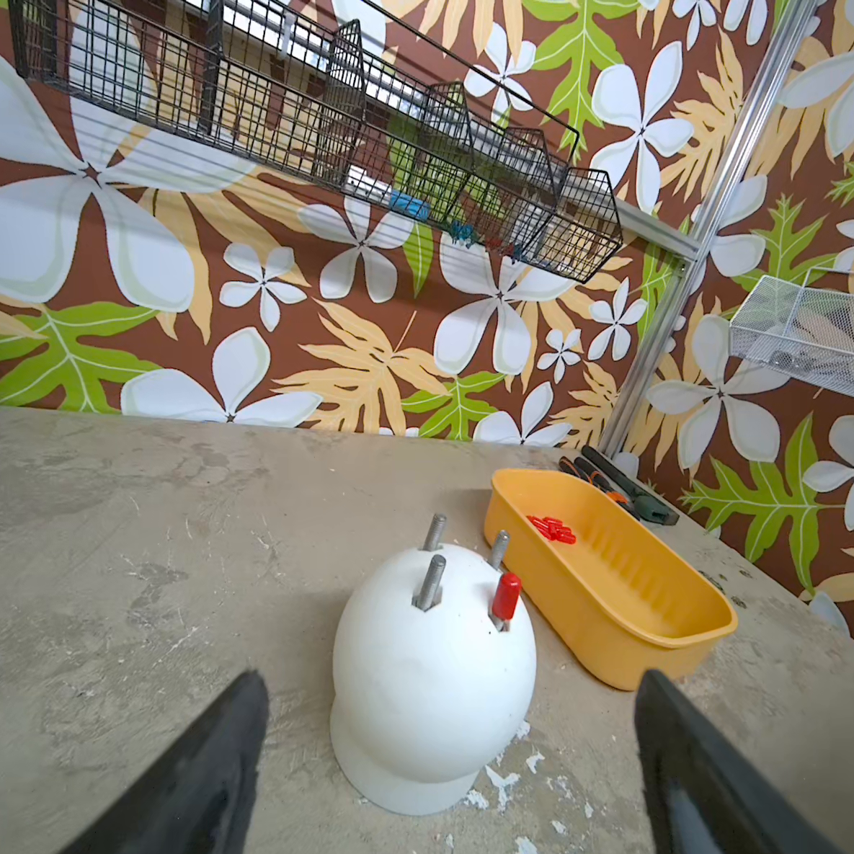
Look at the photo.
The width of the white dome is 11 cm.
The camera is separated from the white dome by 23 cm.
